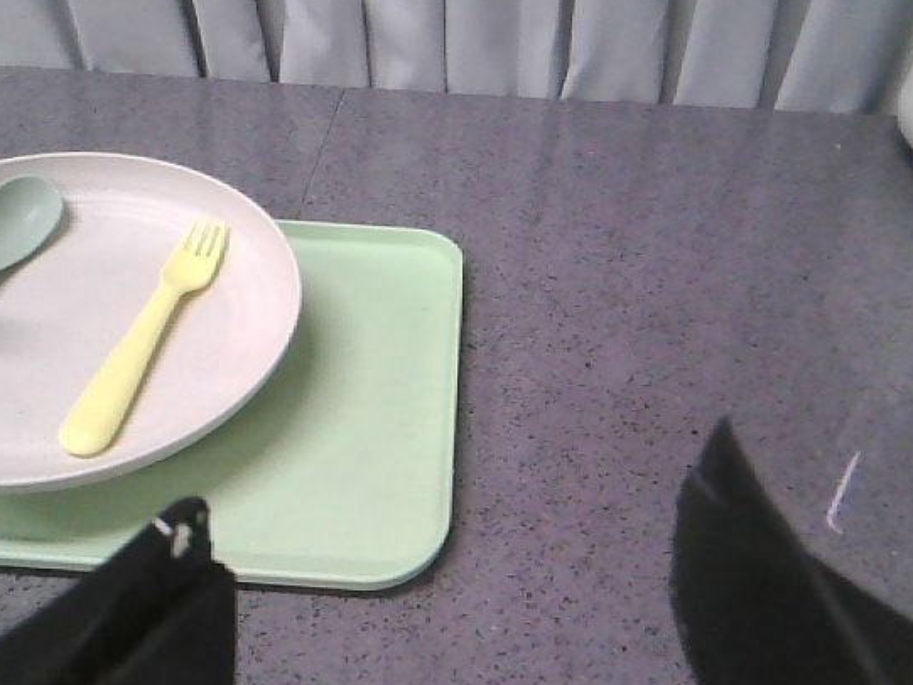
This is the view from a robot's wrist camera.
- What lateral offset do the fingertips have to make up to be aligned with the yellow fork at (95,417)? Use a full sentence.
- In the left-right direction, the yellow fork is displaced from the claw by 6.5 inches to the left.
- In the approach direction, what's the distance between the fingertips and the yellow fork? Use a full sentence.
- Along the tool axis, the yellow fork sits beyond the tool tip by 10.1 inches.
